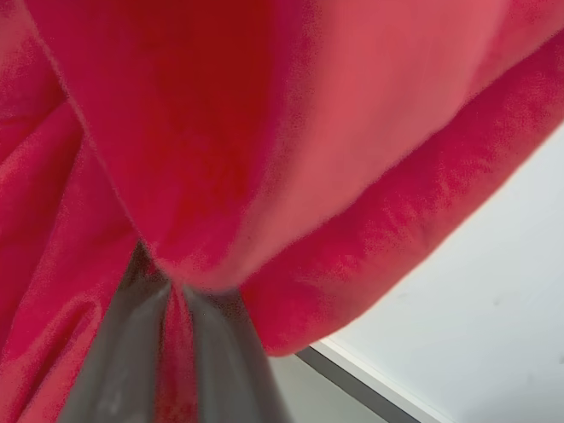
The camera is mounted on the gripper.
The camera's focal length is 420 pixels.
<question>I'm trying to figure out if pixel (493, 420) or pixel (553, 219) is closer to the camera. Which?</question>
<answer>pixel (553, 219)</answer>
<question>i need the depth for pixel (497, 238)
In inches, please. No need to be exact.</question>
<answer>21</answer>
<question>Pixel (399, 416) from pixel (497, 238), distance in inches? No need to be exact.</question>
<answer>13</answer>
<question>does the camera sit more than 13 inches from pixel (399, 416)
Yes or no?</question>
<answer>yes</answer>
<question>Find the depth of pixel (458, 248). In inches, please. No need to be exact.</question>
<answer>22</answer>
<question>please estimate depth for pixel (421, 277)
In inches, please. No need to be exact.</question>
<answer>23</answer>
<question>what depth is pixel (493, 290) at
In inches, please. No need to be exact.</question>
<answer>22</answer>
